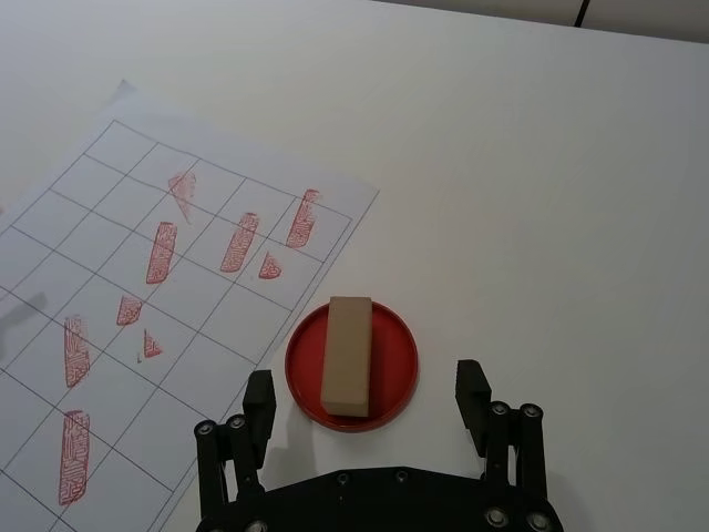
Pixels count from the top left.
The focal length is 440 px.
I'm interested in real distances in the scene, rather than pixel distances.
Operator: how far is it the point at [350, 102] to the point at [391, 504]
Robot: 25.8 centimeters
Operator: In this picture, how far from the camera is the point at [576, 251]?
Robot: 23.1 centimeters
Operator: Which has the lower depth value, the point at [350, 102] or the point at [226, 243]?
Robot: the point at [226, 243]
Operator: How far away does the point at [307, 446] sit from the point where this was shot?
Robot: 20.4 centimeters
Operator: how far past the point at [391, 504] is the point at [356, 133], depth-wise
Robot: 18.1 centimeters
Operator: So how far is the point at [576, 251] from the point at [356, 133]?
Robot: 15.1 centimeters
